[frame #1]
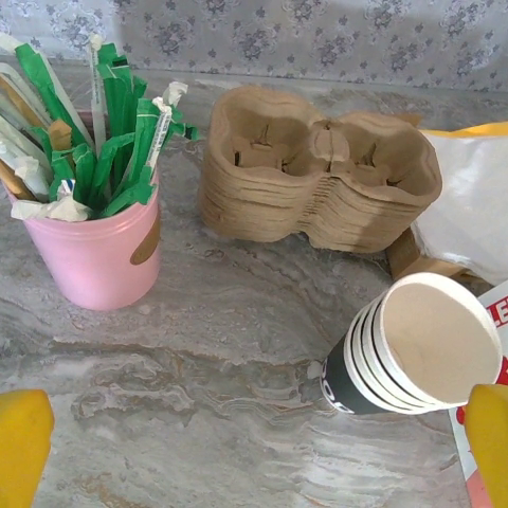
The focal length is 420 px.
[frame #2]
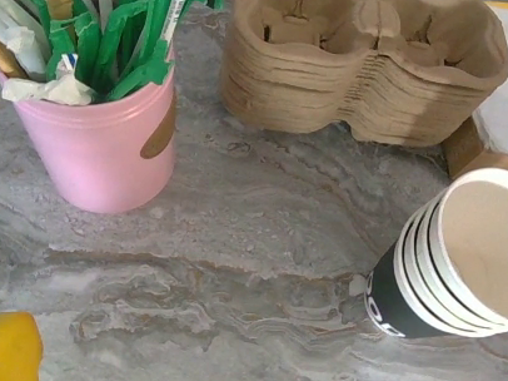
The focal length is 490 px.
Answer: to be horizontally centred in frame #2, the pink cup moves right.
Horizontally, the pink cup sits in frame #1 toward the left.
